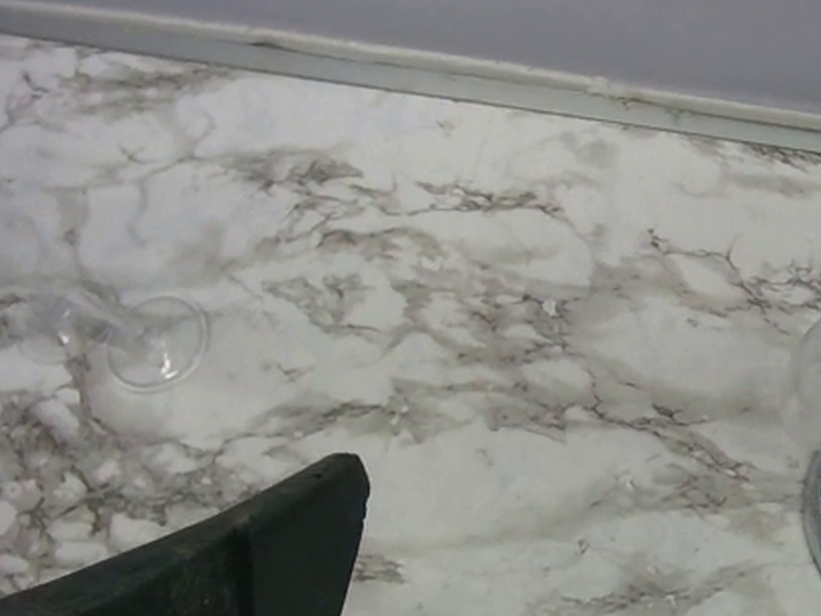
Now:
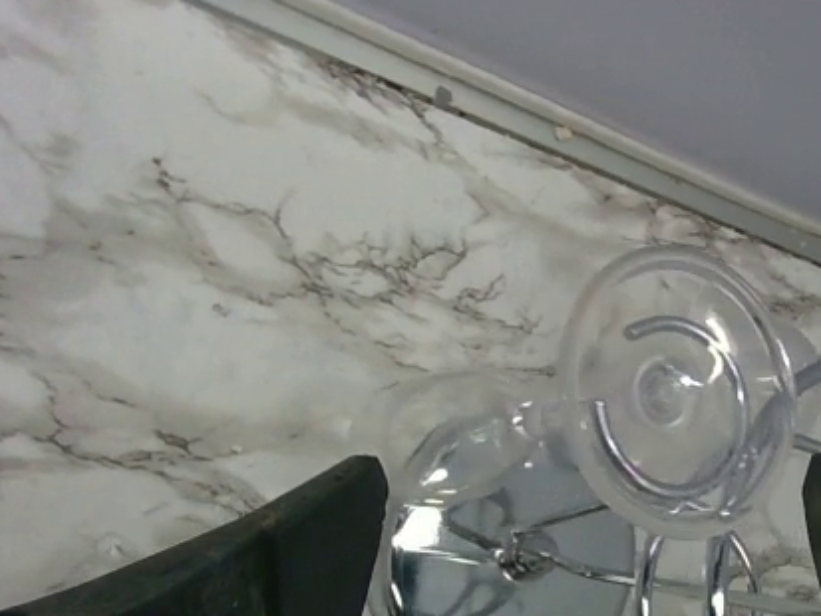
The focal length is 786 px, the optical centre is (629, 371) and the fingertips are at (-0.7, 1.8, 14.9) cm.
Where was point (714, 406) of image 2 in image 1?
out of view
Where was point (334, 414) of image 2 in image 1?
[775, 393]
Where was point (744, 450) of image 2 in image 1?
out of view
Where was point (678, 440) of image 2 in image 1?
out of view
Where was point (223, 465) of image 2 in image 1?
[696, 430]
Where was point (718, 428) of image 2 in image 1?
out of view
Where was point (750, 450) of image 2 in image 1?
out of view
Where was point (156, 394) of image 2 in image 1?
[653, 379]
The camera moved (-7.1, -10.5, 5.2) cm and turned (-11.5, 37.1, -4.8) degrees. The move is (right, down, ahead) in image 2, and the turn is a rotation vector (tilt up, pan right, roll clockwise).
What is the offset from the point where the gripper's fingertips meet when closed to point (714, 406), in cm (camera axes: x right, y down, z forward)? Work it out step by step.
Match in image 1: out of view, so can't triangulate
Depth ≈ 19.4 cm
Right of the camera = (x - centre x) * depth / focal length = (714 - 629) * 19.4 / 786 = 2.1 cm
Down from the camera = (y - centre y) * depth / focal length = (406 - 371) * 19.4 / 786 = 0.9 cm
From the fingertips = (right, down, depth) - fingertips = (2.1, 0.9, 19.4) - (-0.7, 1.8, 14.9) = (2.8, -0.9, 4.5) cm
Is that point where the fingertips would close? no
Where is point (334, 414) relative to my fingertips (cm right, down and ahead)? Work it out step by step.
Match in image 1: (775, 393)
Lens distortion: small
Corrected for the turn = (775, 393) rotated by (11.5, -37.1, 4.8) degrees = (237, 212)
Parallax in y = 212 - 414 = -202 px
Pixels from centre = 212 - 371 = -159 px
Depth = (focal length * move down - pixels from centre * move ahead) / parallax = (786 * (-10.5) - (-159) * 5.2) / (-202) = (-8253 - (-826.8)) / (-202) = -7426.2 / (-202) = 36.8 cm
Right of the camera = (x - centre x) * depth / focal length = (334 - 629) * 36.8 / 786 = -13.8 cm
Down from the camera = (y - centre y) * depth / focal length = (414 - 371) * 36.8 / 786 = 2.0 cm
From the fingertips = (right, down, depth) - fingertips = (-13.8, 2.0, 36.8) - (-0.7, 1.8, 14.9) = (-13.1, 0.2, 21.9) cm
Is that point where the fingertips would close? no
